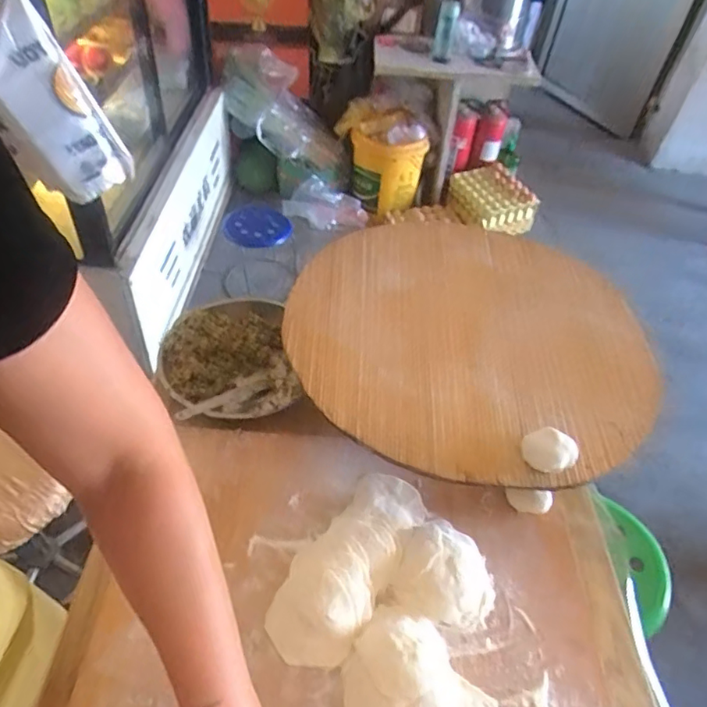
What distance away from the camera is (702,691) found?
3.755 ft

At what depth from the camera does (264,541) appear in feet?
1.98

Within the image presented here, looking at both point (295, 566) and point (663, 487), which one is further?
point (663, 487)

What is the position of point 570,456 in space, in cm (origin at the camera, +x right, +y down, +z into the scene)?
(21.8, 10.3, 55.0)

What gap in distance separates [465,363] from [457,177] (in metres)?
1.71

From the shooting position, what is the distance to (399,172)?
210.4cm

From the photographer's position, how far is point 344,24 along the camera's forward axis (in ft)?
6.56

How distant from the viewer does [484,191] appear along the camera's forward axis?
2.20 meters

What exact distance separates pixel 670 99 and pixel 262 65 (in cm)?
153.0

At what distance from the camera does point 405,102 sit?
2069 millimetres

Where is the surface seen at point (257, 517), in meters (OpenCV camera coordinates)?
(-0.109, 0.187, 0.623)

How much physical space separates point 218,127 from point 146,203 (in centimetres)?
65.6

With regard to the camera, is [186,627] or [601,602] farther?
[601,602]

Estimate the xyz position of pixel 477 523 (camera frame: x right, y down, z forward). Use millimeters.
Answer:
(143, 195, 628)

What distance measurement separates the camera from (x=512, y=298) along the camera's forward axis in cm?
75.8

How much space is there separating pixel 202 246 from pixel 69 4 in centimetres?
78.0

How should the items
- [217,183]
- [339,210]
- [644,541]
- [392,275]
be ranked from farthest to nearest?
[339,210]
[217,183]
[644,541]
[392,275]

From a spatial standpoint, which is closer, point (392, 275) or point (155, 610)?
point (155, 610)

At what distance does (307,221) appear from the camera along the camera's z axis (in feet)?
7.45

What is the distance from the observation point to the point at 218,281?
6.687 feet

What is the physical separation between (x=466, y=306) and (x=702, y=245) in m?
1.86

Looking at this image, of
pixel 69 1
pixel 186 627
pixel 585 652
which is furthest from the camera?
pixel 69 1

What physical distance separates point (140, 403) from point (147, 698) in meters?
0.32
